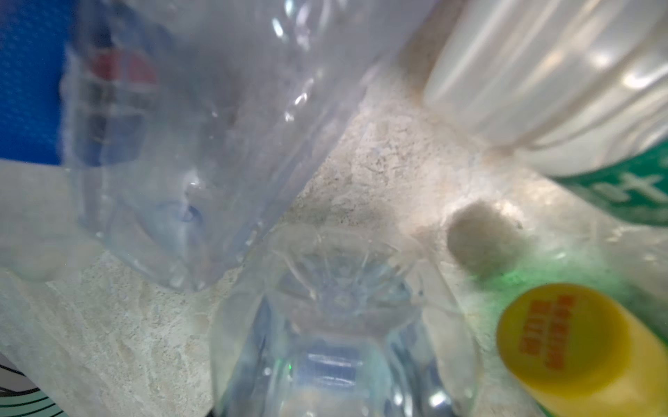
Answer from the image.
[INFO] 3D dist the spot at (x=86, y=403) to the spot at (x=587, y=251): 35.0 cm.
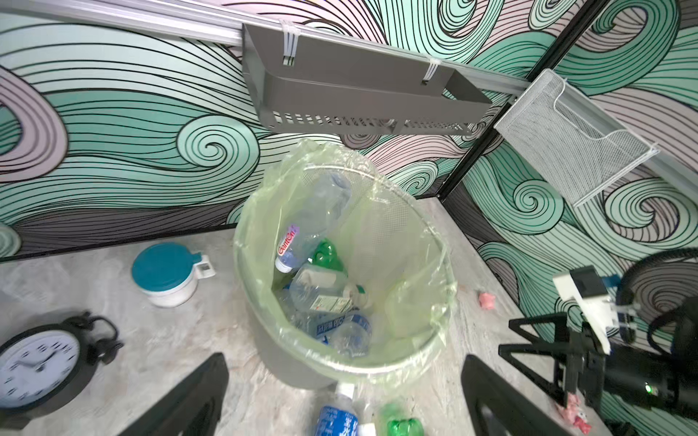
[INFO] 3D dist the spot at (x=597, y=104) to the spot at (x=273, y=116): 71.9 cm.
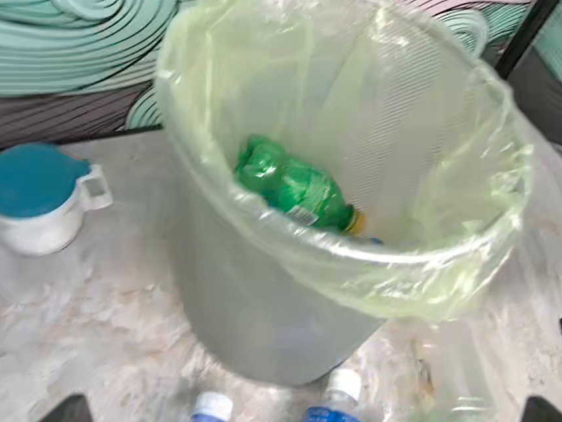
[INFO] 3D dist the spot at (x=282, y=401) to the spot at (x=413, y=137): 27.6 cm.
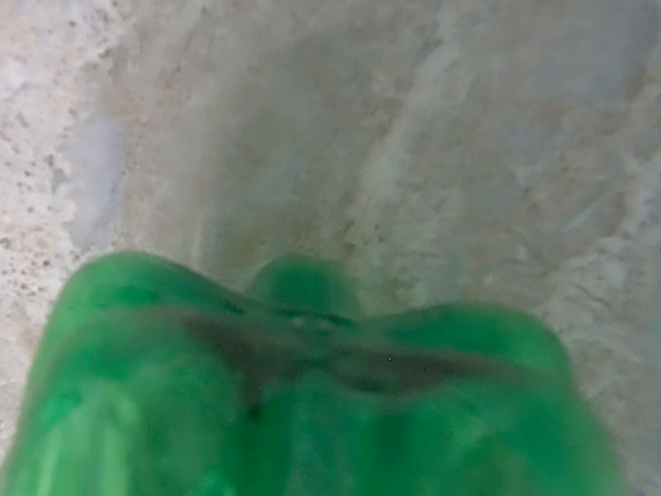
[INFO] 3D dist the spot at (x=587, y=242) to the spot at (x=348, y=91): 3.8 cm.
